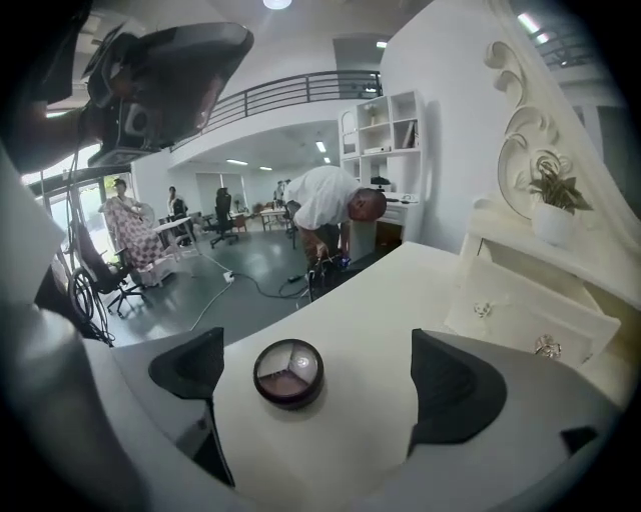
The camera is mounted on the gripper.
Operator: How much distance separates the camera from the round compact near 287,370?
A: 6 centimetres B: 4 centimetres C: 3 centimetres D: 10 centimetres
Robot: D
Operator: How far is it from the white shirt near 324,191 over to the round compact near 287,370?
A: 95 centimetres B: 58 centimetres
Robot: A
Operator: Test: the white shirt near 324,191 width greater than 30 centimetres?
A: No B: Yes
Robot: B
